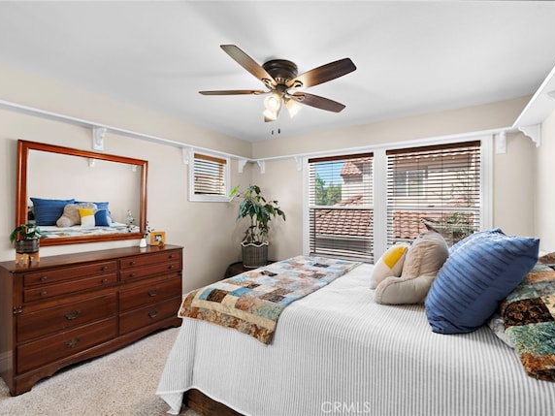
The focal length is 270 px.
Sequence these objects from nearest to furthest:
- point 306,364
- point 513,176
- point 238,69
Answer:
point 306,364 < point 238,69 < point 513,176

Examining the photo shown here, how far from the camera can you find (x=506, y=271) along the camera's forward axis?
1.10m

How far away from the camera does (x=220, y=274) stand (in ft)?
13.4

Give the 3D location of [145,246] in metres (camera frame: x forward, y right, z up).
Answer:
(3.02, -1.43, -0.42)

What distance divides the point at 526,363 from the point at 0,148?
3474 mm

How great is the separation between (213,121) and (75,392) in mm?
2985

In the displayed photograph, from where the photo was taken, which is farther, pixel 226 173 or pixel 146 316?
pixel 226 173

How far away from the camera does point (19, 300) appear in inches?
78.7

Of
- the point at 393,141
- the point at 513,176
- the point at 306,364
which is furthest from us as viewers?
the point at 393,141

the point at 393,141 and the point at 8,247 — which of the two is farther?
the point at 393,141

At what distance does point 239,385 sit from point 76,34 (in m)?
2.43

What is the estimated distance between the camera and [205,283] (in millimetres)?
3839

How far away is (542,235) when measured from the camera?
7.57 feet

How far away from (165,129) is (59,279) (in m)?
1.94

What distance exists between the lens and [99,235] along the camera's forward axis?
279 centimetres

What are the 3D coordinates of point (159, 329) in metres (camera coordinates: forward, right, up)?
(2.87, -1.21, -1.25)

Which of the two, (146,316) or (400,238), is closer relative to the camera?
(146,316)

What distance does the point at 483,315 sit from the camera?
1163 millimetres

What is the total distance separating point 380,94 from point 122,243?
3.07m

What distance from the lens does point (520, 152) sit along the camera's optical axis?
8.53 ft

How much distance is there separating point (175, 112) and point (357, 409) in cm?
332

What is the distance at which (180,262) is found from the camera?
3050 mm

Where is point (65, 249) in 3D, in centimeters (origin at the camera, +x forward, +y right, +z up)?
(257, -193, -38)
